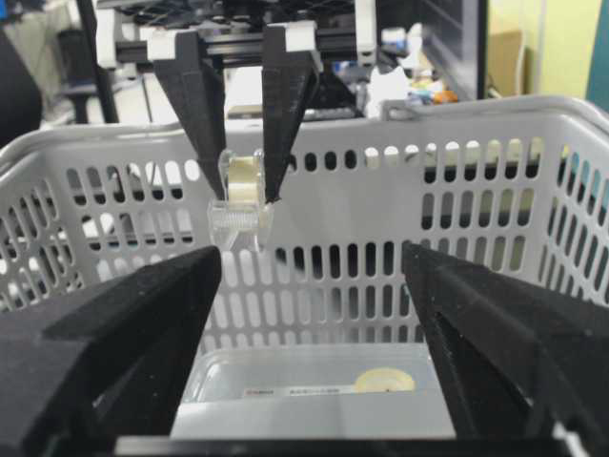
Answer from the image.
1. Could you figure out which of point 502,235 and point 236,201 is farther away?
point 502,235
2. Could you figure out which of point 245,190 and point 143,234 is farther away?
point 143,234
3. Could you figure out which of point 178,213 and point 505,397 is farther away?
point 178,213
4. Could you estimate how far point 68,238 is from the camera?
39.8 centimetres
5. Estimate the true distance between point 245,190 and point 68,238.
20.6 centimetres
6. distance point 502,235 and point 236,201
22.8 centimetres
